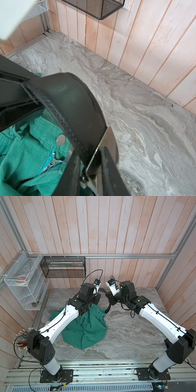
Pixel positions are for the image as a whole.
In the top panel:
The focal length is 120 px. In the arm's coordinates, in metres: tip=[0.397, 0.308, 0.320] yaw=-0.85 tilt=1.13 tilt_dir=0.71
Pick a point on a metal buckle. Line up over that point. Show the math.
Metal buckle: pixel (105, 147)
Spot straight below the gripper: (92, 154)
Error right in the image ~ 0.010 m
Error up in the image ~ 0.002 m
Image right, in the arm's axes = (cos(yaw), sin(yaw)) = (cos(-0.85), sin(-0.85)) = (0.660, -0.751)
Image up, in the arm's axes = (-sin(yaw), cos(yaw)) = (0.751, 0.660)
Move = error right * image right + error up * image up = 0.010 * (0.660, -0.751) + 0.002 * (0.751, 0.660) = (0.008, -0.006) m
New position = tip + move = (0.397, 0.308) + (0.008, -0.006) = (0.405, 0.302) m
Distance to move = sqrt(0.008**2 + (-0.006)**2) = 0.010 m
Lined up to begin with (within 0.02 m)? 0.010 < 0.02, so yes
